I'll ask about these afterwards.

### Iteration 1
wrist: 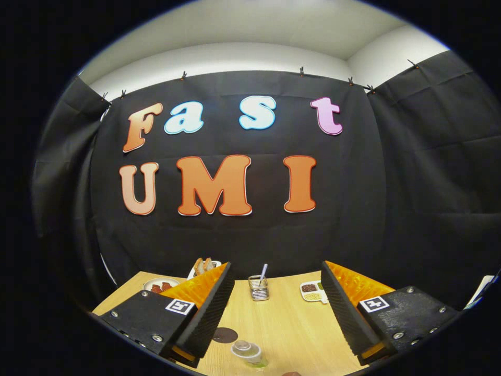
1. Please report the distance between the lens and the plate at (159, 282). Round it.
About 60 centimeters.
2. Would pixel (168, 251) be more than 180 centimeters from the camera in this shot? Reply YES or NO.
NO.

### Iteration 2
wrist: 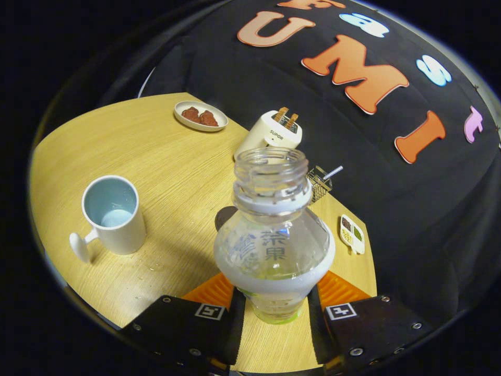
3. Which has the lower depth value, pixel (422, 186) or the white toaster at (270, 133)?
The white toaster at (270, 133).
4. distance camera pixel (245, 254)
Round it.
About 8 centimeters.
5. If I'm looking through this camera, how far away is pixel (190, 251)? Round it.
About 24 centimeters.
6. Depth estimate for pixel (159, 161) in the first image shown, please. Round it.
About 76 centimeters.
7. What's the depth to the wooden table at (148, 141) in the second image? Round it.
About 35 centimeters.

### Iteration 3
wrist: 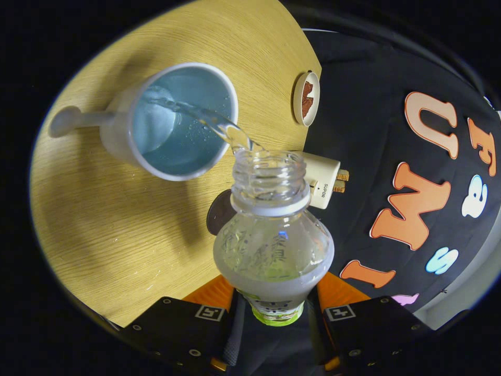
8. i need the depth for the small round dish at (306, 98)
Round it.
About 41 centimeters.
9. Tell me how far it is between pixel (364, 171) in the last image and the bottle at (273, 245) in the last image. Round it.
About 61 centimeters.
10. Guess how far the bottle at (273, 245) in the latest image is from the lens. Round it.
About 7 centimeters.
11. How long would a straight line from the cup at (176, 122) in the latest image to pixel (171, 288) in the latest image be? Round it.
About 32 centimeters.
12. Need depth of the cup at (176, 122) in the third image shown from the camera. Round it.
About 16 centimeters.
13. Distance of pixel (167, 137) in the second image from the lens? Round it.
About 39 centimeters.
